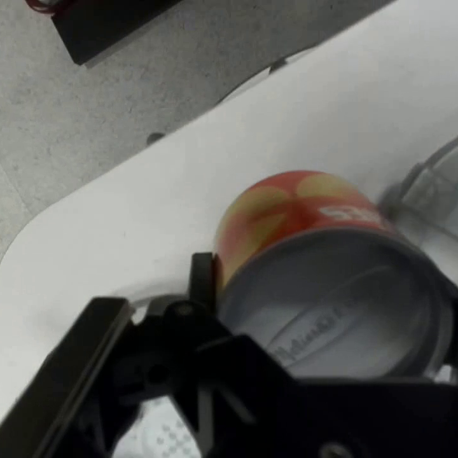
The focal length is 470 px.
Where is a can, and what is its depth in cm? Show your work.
Position in the image: (331, 291)
Opposite edges: (215, 274), (439, 274)
Span in pixels = 439 − 215 = 224 px
Actual span ≈ 6.4 cm
Depth = focal length × actual span / span in pixels = 470 × 6.4 / 224 = 13.4 cm
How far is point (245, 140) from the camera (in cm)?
20.3
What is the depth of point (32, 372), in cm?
24.1
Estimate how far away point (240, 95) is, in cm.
20.0
